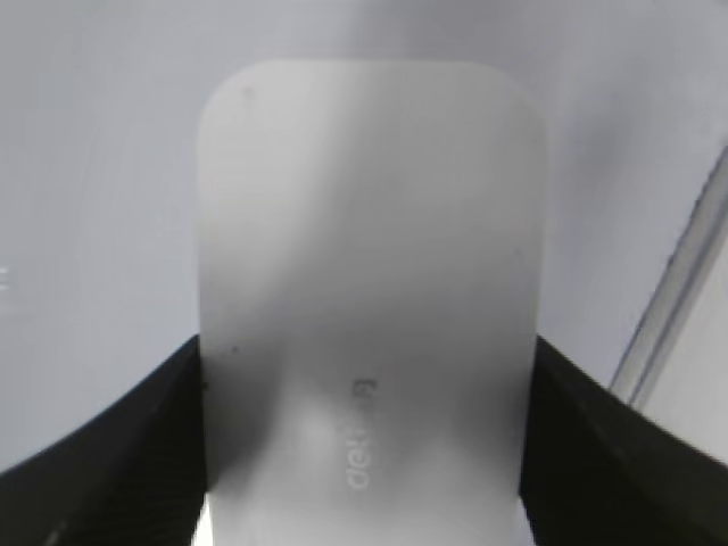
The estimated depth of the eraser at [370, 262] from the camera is 0.098 meters.
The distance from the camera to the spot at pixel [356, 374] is 0.101 meters.
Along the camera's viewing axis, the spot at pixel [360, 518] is 0.106 meters out.
